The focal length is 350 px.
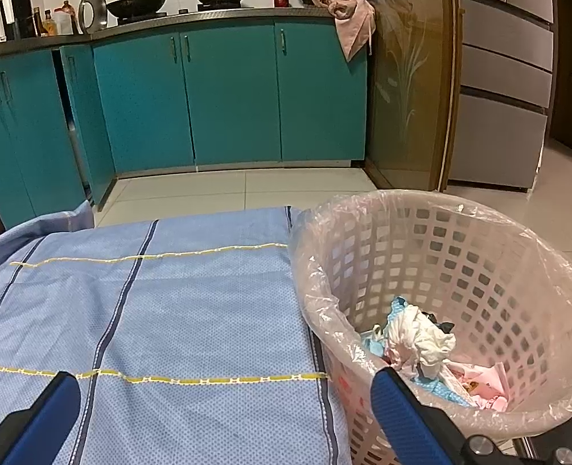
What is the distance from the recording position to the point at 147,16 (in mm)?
1434

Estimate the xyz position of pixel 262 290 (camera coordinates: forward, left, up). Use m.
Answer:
(0.300, 0.020, -0.050)

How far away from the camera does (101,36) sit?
1274mm

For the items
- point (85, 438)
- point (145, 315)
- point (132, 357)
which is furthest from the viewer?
point (145, 315)

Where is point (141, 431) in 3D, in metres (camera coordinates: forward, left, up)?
(0.179, 0.087, -0.123)

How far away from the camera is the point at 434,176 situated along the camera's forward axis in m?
1.053

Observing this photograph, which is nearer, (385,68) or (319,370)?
(319,370)

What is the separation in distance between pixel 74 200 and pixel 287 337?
1286 mm

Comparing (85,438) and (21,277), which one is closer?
(85,438)

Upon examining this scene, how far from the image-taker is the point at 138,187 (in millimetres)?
1586

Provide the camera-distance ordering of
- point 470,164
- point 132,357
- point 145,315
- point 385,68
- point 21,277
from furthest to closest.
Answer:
point 470,164
point 385,68
point 21,277
point 145,315
point 132,357

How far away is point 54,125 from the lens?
1.045 m

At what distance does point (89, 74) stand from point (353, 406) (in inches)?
64.50

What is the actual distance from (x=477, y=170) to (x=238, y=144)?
4.003 ft

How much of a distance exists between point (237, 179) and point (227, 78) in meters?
0.479

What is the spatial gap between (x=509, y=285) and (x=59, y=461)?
43.7 cm

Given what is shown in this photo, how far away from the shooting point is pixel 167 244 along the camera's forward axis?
0.371 m

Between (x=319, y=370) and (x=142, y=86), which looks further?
(x=142, y=86)

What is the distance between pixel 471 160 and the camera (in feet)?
5.187

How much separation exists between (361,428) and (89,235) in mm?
378

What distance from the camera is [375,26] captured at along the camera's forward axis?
1.367 metres

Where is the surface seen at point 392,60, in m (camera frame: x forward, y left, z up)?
(1.269, -0.453, 0.701)

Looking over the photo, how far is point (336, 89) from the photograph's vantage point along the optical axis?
61.03 inches
